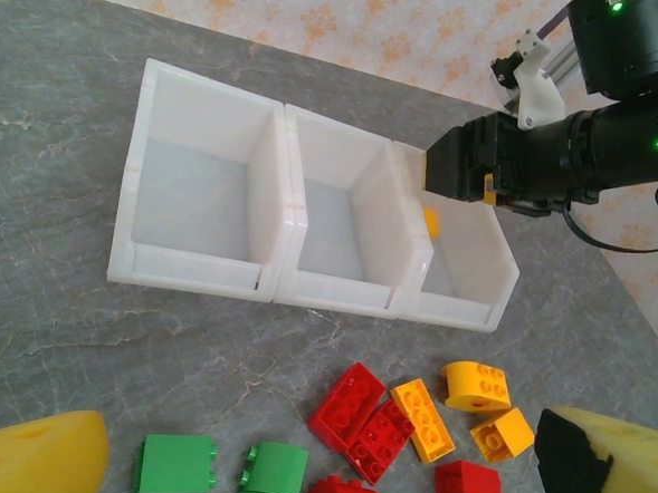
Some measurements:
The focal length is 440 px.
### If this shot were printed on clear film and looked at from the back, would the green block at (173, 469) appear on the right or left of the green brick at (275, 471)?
right

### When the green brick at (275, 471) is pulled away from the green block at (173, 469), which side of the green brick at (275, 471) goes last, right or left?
left

